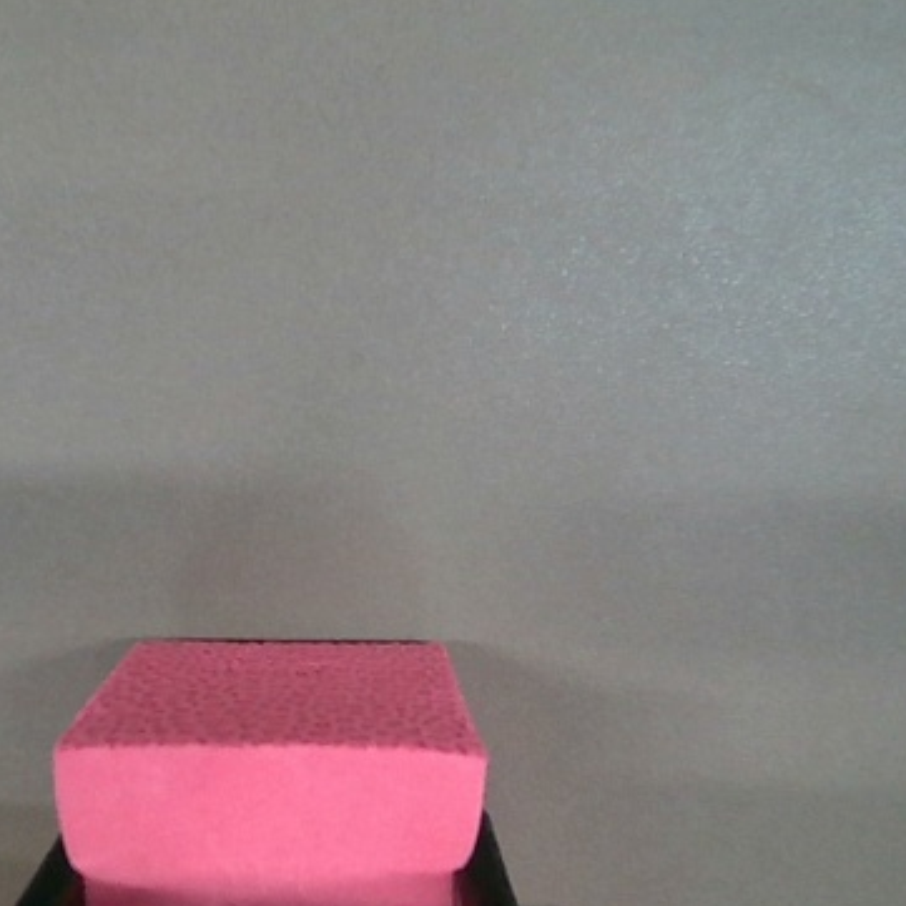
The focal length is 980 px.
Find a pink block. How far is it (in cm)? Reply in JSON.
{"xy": [272, 799], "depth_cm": 13.2}
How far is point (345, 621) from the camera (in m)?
0.197
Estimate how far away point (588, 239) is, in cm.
18.9
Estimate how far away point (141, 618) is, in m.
0.196
